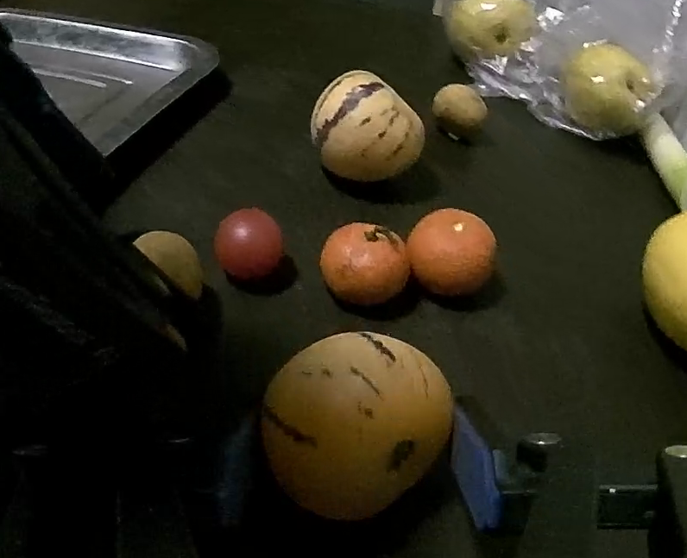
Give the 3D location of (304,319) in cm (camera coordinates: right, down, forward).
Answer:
(-1.3, 1.4, 21.6)

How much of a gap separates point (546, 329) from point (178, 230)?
0.14m

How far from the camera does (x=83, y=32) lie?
348mm

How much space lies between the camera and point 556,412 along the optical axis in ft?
0.65

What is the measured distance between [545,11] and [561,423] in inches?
10.27

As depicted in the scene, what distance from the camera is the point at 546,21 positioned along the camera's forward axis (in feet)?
1.14

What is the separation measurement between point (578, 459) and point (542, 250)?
0.19m

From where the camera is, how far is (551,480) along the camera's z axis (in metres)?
0.08

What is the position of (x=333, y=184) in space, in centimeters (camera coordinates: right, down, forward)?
(-0.4, -4.1, 28.0)

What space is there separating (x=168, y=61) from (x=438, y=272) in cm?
21.3

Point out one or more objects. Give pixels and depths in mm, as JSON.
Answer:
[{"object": "black table", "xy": [566, 216], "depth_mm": 289}, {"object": "red fruit", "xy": [248, 243], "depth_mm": 213}]

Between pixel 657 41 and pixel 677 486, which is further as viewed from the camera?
pixel 657 41

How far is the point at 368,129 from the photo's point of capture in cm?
25.1

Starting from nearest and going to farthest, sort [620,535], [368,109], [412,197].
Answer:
[620,535], [368,109], [412,197]

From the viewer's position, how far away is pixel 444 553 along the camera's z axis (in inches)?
6.23

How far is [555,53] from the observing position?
0.35 m

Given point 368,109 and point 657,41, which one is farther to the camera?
point 657,41

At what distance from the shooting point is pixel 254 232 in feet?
0.70
